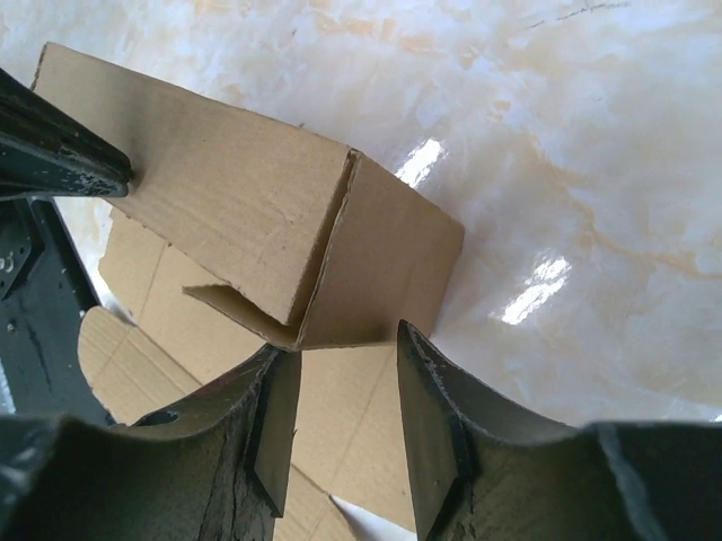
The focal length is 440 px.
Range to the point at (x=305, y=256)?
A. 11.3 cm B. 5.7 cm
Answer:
A
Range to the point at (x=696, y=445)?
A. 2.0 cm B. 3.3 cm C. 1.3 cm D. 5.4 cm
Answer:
B
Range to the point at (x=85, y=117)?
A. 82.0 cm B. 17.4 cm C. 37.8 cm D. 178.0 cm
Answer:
B
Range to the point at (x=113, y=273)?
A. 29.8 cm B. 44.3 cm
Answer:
A
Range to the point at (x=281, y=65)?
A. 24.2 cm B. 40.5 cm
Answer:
A
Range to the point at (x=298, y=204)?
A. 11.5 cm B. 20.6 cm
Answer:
A
